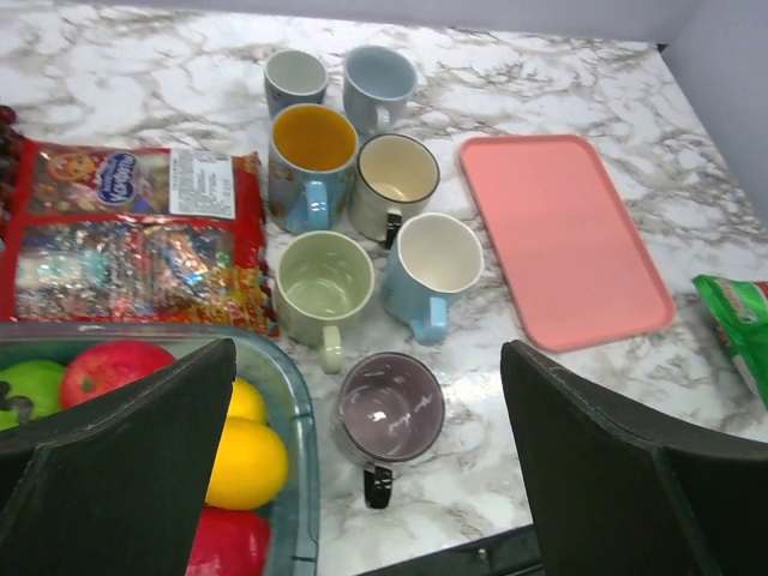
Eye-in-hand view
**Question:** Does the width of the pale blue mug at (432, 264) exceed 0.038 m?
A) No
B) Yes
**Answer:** B)

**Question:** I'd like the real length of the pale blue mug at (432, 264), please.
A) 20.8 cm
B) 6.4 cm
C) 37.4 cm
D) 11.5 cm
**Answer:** D)

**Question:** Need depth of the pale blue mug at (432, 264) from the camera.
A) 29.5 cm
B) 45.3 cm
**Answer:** B)

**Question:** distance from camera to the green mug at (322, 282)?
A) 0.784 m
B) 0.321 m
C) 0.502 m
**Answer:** C)

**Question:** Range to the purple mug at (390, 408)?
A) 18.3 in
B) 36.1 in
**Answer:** A)

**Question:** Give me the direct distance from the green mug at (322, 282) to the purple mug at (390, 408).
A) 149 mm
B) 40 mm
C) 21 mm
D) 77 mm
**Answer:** A)

